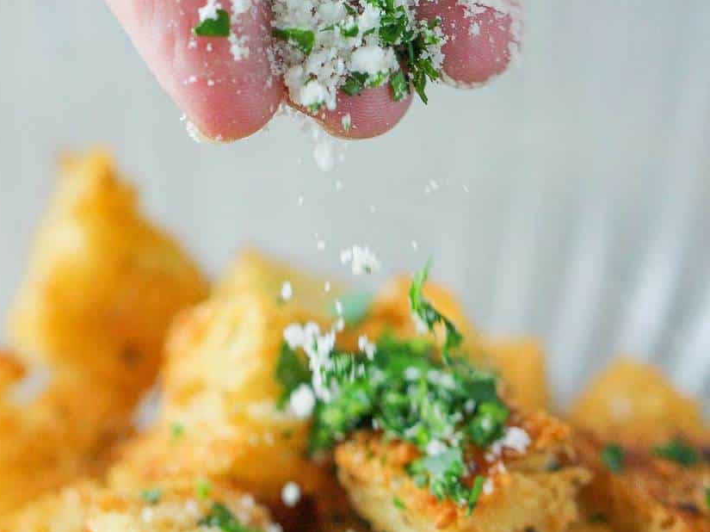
1. will need to grip the toasted bread cube seen at (101,283), how wide is it
Use cm. Digits only.
2.4
2. Please identify which of the crouton seen at (498,512) and the toasted bread cube seen at (101,283) is nearest the camera.
crouton
3. Estimate the true distance between the toasted bread cube seen at (101,283) and the crouton seen at (498,512). Use cm. Digits only.
7.5
